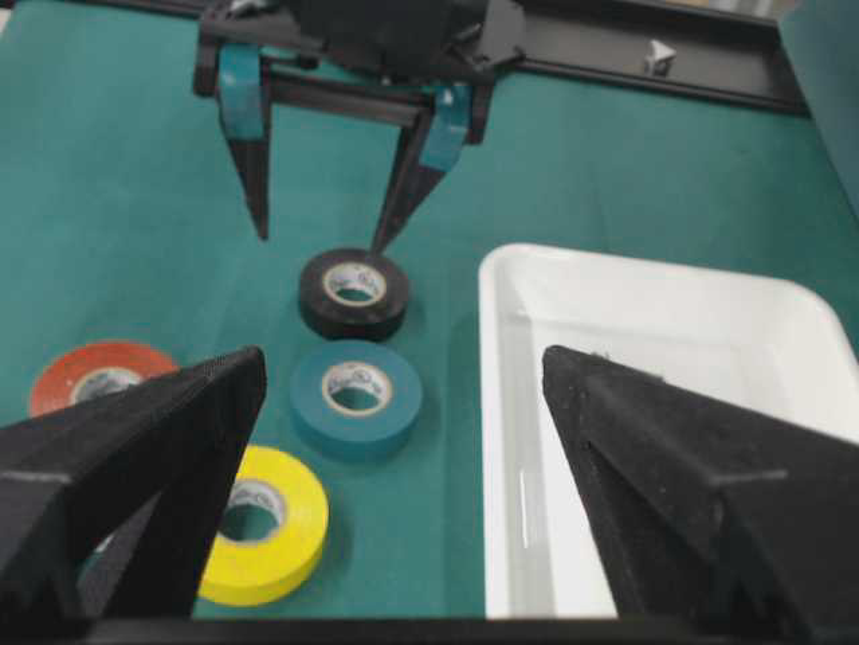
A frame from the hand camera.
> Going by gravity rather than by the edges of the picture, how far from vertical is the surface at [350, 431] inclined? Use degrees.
88°
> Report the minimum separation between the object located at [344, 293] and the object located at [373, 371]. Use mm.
9 mm
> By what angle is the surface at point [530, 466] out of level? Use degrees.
5°
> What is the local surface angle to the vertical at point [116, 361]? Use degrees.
86°
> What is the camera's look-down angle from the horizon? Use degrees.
44°
